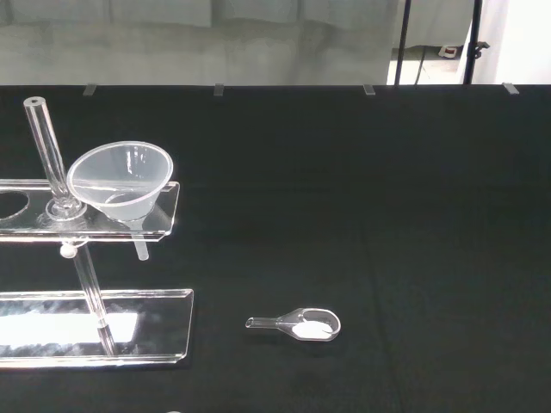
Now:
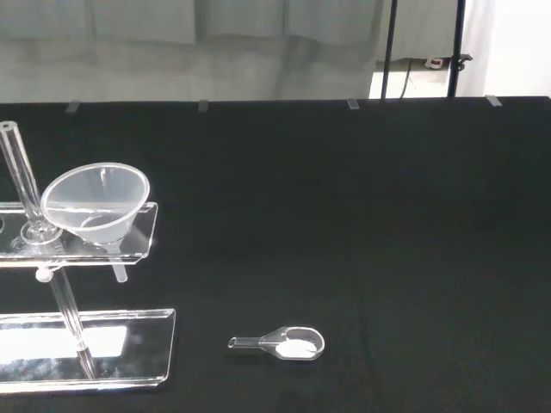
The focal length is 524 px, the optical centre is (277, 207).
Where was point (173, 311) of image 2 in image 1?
[191, 291]
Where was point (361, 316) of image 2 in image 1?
[377, 299]
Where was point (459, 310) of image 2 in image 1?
[475, 294]
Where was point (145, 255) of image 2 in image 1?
[168, 232]
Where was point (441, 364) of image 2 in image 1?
[457, 347]
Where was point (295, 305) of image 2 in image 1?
[312, 288]
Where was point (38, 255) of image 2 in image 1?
[63, 231]
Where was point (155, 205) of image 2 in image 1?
[177, 184]
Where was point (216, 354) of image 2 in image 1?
[234, 333]
